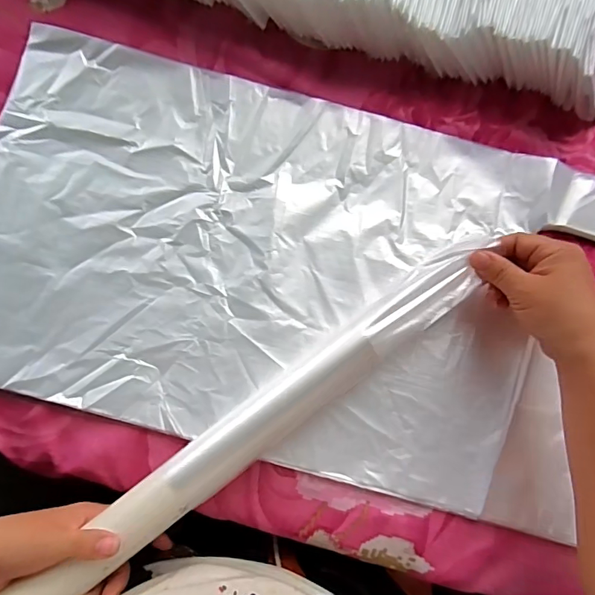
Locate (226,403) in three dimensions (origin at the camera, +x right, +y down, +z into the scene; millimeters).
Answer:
(-58, 88, 355)

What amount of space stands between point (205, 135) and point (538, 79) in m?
0.288

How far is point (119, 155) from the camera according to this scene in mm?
399

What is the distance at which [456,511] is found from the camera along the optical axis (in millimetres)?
341

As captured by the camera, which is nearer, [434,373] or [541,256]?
[541,256]

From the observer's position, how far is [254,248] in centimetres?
38.3

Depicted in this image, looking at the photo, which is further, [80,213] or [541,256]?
[80,213]

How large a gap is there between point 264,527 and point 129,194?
302mm

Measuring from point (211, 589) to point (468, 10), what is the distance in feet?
1.578

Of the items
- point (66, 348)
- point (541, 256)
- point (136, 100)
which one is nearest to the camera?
point (541, 256)

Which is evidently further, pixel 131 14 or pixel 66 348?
pixel 131 14

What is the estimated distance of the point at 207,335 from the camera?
368mm

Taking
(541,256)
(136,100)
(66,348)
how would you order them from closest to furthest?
(541,256) < (66,348) < (136,100)

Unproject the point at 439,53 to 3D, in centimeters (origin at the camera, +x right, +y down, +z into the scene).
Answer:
(12.0, -20.1, 39.7)

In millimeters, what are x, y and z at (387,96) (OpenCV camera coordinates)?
(81, -175, 417)

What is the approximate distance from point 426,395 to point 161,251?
25.3 centimetres

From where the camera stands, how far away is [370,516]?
1.130 ft

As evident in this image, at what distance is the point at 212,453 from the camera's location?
1.042ft

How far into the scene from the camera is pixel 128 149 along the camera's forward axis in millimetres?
400

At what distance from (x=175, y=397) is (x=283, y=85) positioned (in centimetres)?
28.6

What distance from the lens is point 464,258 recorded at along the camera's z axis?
354 mm

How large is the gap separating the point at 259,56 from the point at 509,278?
29.3 centimetres

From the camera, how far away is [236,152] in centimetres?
40.1
